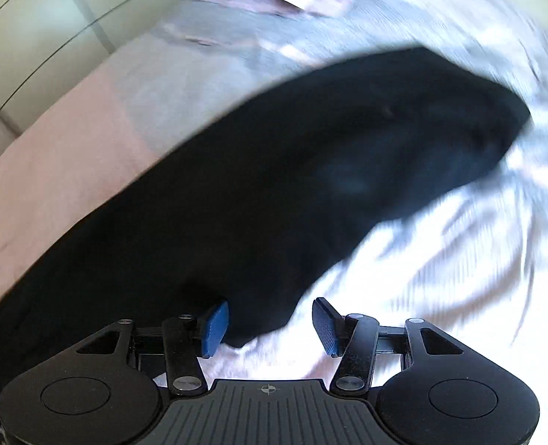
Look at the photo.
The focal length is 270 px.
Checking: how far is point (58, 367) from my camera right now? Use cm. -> It's roughly 4.9cm from the lens.
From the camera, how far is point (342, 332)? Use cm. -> The depth is 9.2cm.
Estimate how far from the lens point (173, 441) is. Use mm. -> The camera is 36mm from point (173, 441).
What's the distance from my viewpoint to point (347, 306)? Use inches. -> Looks like 7.0in.
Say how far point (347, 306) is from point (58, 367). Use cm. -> 16.8cm or so.
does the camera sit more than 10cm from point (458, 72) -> Yes.
